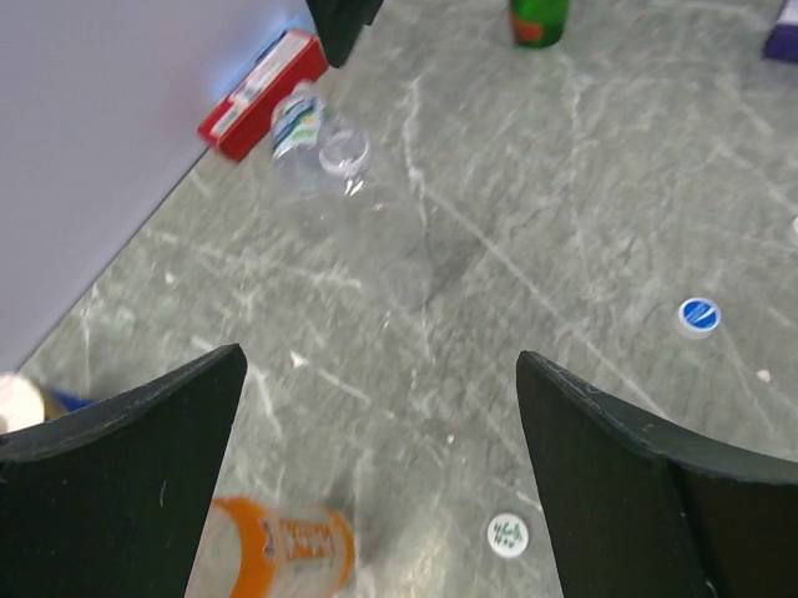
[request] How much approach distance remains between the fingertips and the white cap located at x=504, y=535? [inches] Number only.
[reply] 0.5
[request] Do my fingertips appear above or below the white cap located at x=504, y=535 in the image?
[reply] above
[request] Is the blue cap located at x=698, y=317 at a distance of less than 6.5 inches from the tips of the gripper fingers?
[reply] nope
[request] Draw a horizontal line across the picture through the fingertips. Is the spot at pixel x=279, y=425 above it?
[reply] nope
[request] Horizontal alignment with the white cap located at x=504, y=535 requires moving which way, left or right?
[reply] right
